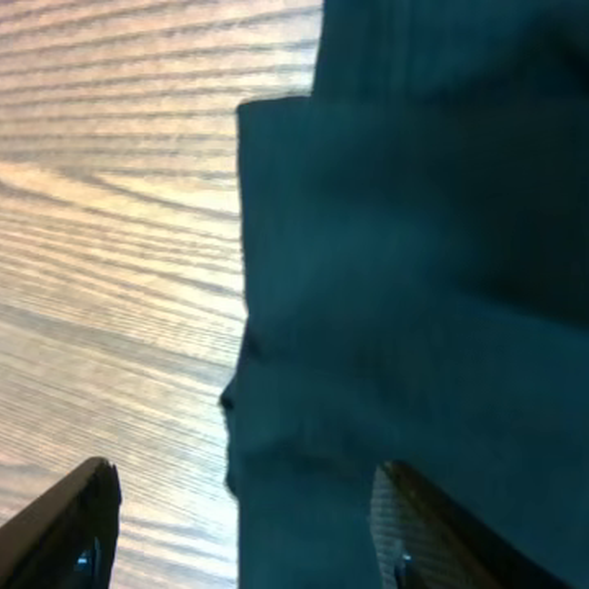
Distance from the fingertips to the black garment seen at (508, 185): 85 millimeters.
